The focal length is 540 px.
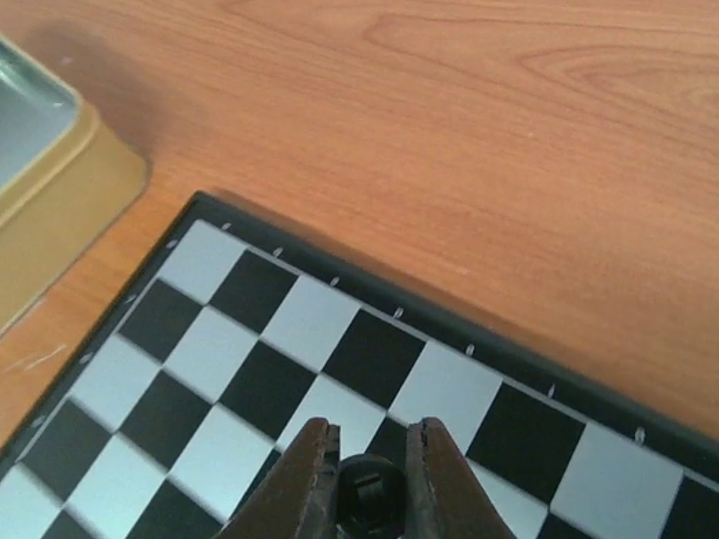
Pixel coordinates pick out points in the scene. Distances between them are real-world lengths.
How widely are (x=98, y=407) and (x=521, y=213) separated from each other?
20.2 centimetres

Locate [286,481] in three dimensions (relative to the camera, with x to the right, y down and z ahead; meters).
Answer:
(-0.009, 0.027, 0.068)

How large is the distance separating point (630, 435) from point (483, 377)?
52 millimetres

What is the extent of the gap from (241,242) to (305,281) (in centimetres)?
4.0

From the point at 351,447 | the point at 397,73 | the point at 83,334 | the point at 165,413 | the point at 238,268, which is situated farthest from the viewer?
the point at 397,73

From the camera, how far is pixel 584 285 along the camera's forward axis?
0.22 metres

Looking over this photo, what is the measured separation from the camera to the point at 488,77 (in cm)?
27.7

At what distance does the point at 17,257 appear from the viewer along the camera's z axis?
261 mm

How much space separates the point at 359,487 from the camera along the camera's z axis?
87mm

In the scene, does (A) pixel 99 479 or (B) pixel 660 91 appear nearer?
(A) pixel 99 479

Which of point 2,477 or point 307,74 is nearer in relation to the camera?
point 2,477

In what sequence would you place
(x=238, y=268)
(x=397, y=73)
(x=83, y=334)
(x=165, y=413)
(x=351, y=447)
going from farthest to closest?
(x=397, y=73)
(x=83, y=334)
(x=238, y=268)
(x=165, y=413)
(x=351, y=447)

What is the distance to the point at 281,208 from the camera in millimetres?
272

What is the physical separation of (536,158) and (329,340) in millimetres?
129

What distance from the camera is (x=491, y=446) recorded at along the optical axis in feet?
0.62

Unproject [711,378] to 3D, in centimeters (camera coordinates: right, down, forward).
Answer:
(13.0, 4.0, 19.5)

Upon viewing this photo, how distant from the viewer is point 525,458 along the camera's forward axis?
0.603 ft

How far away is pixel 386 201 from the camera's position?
0.26 metres

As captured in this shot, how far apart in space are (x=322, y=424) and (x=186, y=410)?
0.499ft

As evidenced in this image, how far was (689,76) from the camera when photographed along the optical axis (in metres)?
0.25

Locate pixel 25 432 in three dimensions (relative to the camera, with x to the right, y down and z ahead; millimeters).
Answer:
(-144, 70, 234)

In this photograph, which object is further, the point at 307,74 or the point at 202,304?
the point at 307,74

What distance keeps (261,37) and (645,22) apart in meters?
0.22
